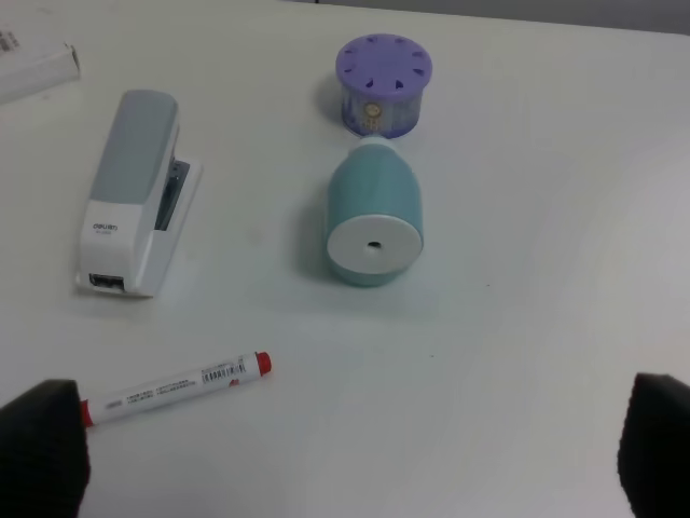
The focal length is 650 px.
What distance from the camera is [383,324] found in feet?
1.44

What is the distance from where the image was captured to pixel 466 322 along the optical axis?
0.44 m

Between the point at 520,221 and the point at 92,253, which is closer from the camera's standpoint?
the point at 92,253

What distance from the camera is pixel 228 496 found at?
0.37 metres

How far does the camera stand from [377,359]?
42.2cm

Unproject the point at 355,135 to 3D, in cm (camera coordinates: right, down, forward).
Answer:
(1.1, -10.8, 55.0)

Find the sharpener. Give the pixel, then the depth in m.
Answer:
(374,216), 0.382 m

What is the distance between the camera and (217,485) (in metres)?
0.37

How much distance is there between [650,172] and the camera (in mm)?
529

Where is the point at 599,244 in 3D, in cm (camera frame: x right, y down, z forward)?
(19.0, -1.4, 48.3)

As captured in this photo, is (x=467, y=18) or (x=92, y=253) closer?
(x=92, y=253)

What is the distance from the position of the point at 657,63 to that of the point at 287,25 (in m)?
0.35

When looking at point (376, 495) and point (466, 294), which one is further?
point (466, 294)

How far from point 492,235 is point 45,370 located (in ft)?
1.05

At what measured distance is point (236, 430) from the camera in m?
0.39

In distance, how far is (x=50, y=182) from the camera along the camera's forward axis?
509 millimetres

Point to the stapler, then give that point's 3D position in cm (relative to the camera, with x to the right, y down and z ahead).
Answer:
[135,191], at (-13.3, -4.6, 41.9)

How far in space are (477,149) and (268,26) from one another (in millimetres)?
249

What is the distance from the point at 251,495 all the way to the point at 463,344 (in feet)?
0.54
